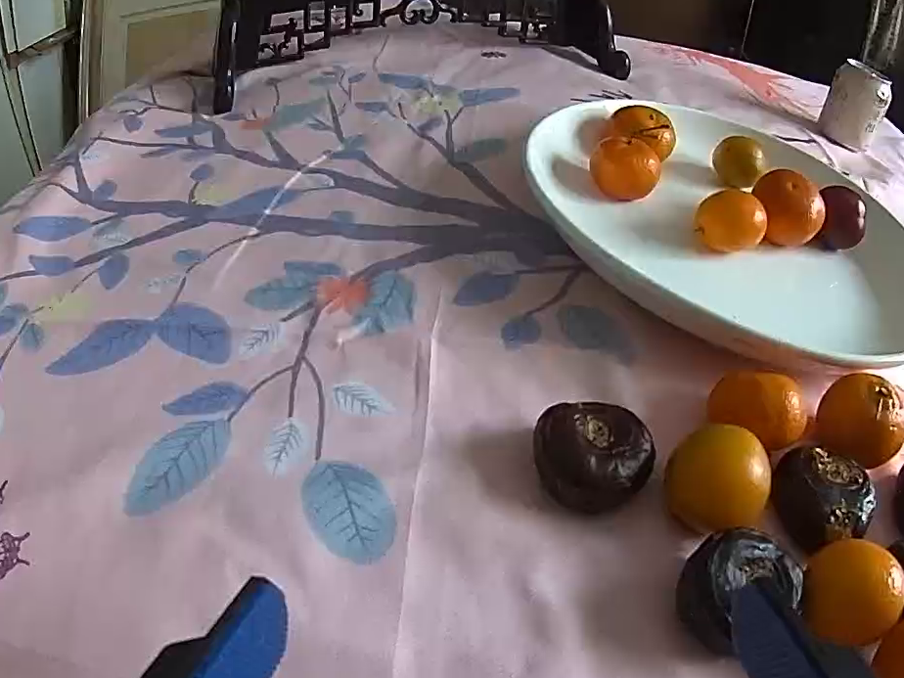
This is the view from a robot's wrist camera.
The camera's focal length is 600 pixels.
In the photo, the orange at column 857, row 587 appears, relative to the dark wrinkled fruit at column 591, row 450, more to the right.
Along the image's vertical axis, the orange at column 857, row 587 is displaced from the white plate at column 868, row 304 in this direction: down.
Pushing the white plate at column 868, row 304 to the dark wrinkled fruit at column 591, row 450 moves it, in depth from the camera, closer
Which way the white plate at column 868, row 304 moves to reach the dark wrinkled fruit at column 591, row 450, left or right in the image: left.
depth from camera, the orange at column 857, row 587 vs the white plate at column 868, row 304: closer
